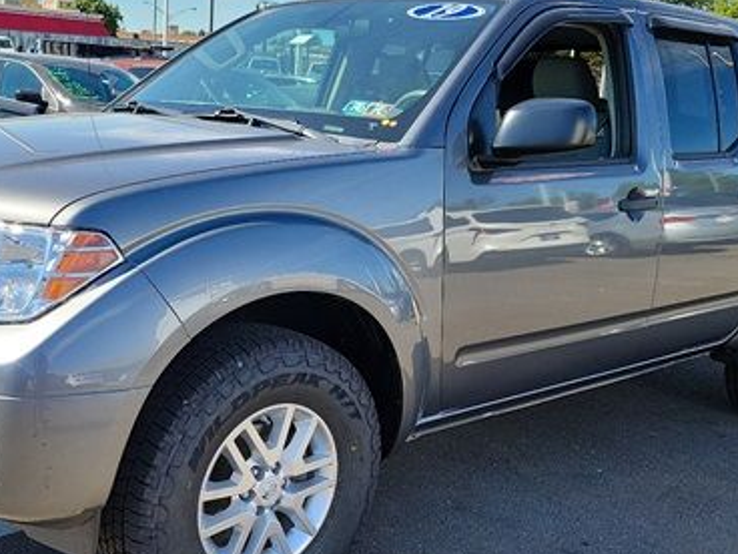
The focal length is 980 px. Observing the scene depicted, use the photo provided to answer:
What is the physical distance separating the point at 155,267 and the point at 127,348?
0.21 metres

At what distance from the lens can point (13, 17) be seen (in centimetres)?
5854

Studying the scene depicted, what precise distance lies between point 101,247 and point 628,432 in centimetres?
319

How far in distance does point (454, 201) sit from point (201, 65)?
1.50 metres

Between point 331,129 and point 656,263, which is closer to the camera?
point 331,129

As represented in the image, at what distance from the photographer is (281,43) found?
3.88 metres

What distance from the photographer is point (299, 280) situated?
8.73 feet

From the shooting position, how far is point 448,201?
307cm

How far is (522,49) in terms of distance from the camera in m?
3.47

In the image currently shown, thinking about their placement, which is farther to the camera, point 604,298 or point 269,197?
point 604,298

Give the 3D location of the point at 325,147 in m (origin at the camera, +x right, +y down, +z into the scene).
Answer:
(-0.13, -0.39, 2.99)

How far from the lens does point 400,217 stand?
2939 mm

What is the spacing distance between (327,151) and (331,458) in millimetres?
906

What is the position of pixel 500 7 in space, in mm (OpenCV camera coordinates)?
(451, -932, 3485)

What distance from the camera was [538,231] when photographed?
132 inches

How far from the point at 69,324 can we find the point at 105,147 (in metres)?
0.79

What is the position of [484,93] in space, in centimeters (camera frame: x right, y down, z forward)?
(37, -60, 326)

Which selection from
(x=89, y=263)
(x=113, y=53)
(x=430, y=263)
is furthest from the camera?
(x=113, y=53)

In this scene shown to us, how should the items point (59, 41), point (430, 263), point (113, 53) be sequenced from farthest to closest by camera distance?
point (59, 41)
point (113, 53)
point (430, 263)

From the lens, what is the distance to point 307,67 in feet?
12.0

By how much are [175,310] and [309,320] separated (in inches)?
27.8

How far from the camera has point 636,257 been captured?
3788mm
